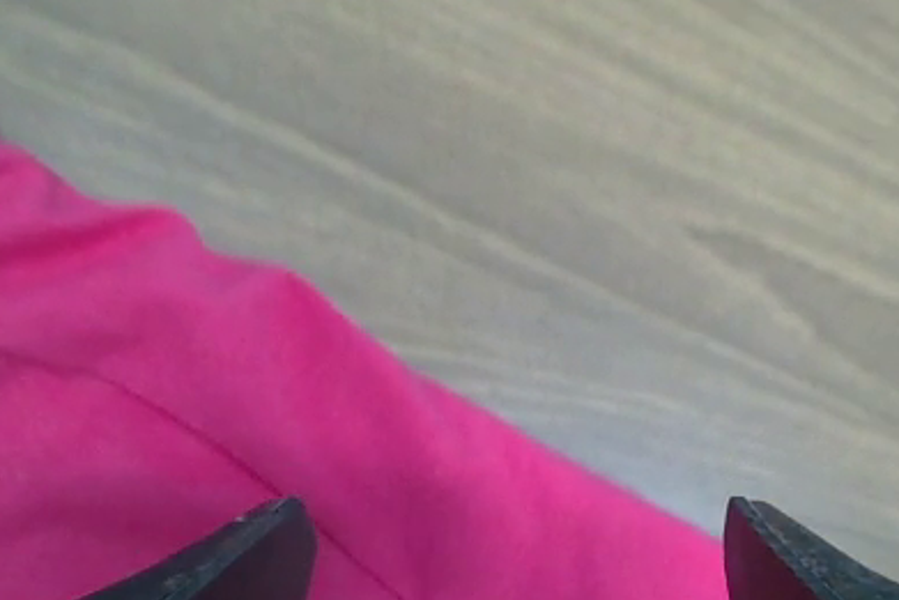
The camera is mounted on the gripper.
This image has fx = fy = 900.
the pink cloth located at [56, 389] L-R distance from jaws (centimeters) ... 9.8 left
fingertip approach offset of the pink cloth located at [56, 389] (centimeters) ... 4.2
